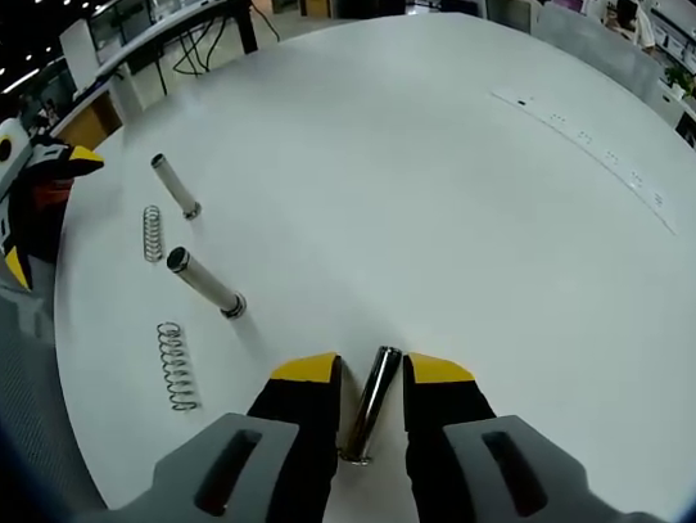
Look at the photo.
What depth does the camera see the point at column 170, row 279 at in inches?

6.4 in

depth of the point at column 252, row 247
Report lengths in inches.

6.6 in

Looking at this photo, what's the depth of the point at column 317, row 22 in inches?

118.4 in

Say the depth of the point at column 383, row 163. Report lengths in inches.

7.7 in

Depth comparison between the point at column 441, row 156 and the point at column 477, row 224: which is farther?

The point at column 441, row 156

